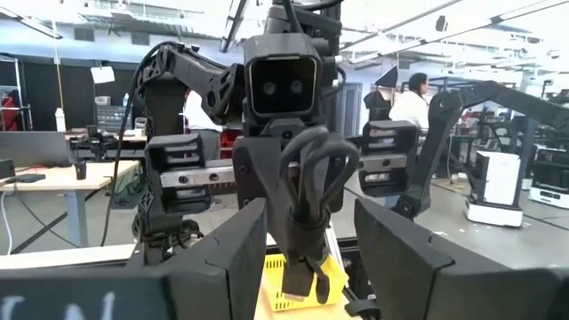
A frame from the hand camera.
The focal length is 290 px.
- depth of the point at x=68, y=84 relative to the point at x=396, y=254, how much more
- 4.01 metres.
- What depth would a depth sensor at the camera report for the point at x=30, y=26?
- 3.98 metres.
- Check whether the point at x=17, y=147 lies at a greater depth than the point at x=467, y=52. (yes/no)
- No.
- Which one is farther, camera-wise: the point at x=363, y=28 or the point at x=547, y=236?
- The point at x=363, y=28.
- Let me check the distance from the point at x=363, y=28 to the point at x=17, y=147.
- 4.45 metres.
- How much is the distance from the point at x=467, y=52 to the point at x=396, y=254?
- 5.61 metres.
